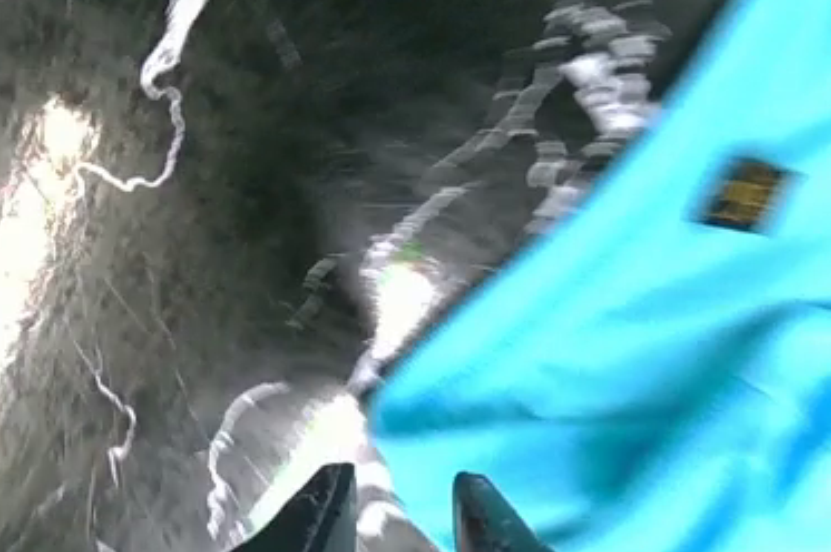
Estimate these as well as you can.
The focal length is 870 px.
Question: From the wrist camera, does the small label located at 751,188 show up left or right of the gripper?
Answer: Right.

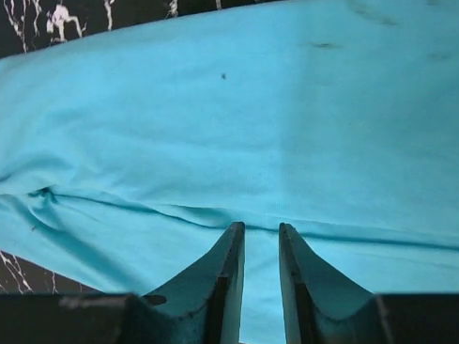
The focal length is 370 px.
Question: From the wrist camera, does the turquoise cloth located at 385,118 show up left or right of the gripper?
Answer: Right.

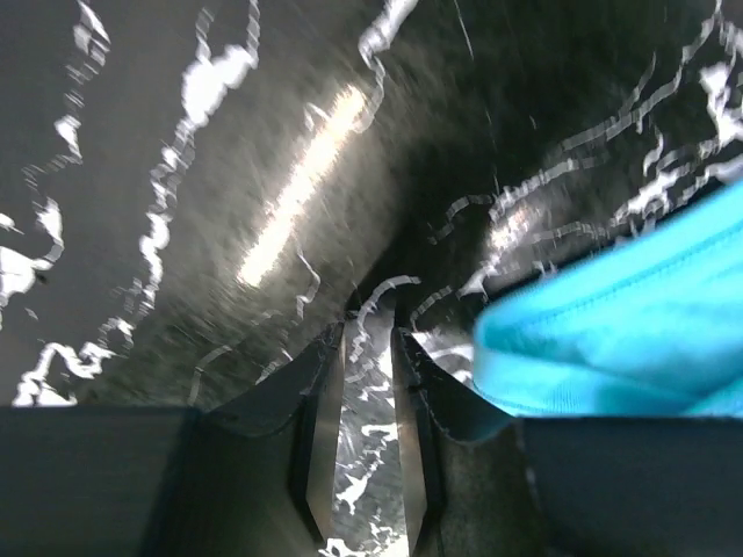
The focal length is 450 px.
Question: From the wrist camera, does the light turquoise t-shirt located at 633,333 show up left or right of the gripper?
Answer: Right.

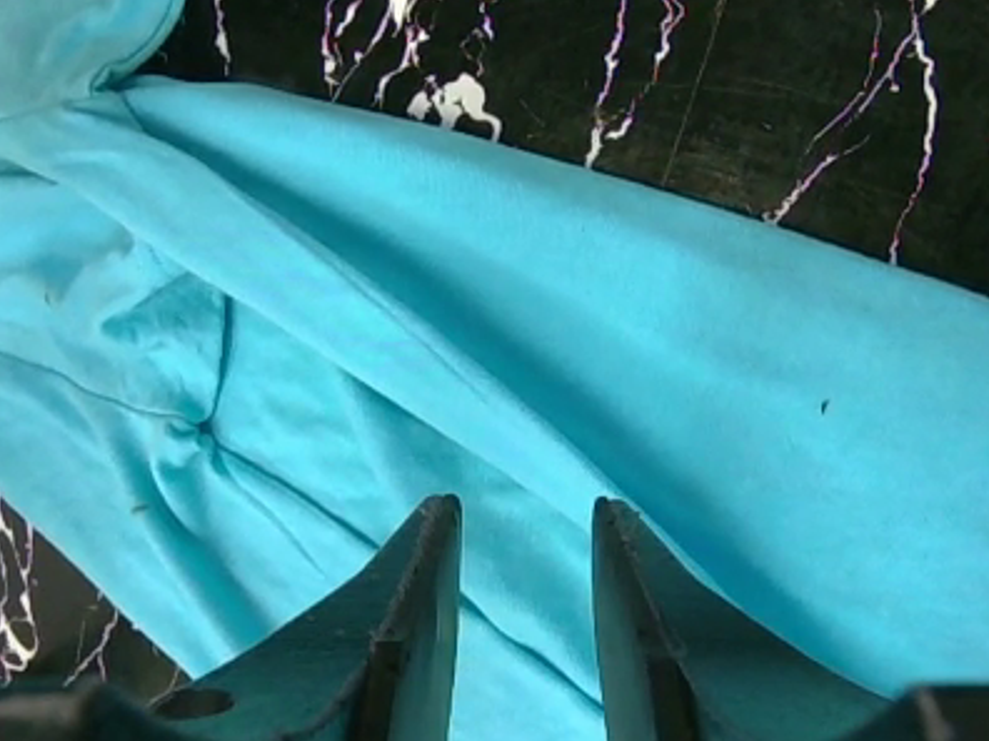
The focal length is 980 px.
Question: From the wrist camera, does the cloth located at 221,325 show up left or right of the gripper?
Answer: Left.

